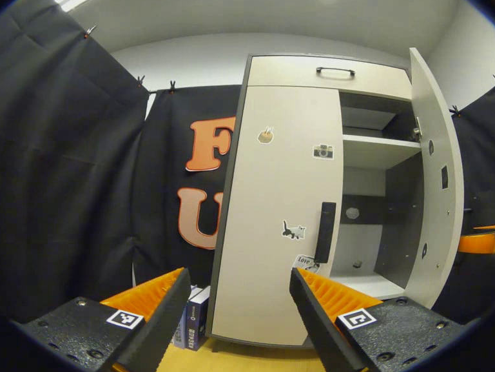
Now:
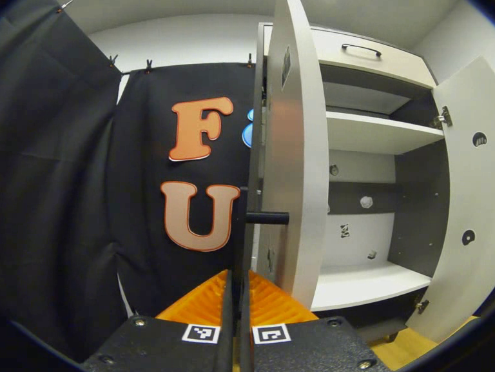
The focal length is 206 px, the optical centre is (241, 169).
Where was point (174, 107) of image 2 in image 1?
[192, 125]
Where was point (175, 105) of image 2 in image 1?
[193, 123]
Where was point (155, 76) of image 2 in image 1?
[178, 96]
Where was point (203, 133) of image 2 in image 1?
[215, 148]
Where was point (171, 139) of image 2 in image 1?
[189, 152]
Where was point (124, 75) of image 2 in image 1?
[151, 94]
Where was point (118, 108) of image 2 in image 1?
[146, 124]
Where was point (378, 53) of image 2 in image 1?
[352, 72]
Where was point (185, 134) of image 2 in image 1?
[200, 148]
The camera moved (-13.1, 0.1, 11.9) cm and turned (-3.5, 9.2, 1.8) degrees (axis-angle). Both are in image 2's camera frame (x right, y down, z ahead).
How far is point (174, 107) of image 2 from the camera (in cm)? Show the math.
Match in image 1: (192, 125)
Lens distortion: too large to triangulate
Depth ≈ 88.1 cm
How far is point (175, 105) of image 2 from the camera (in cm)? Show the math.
Match in image 1: (193, 123)
Lens distortion: too large to triangulate
Depth ≈ 88.3 cm
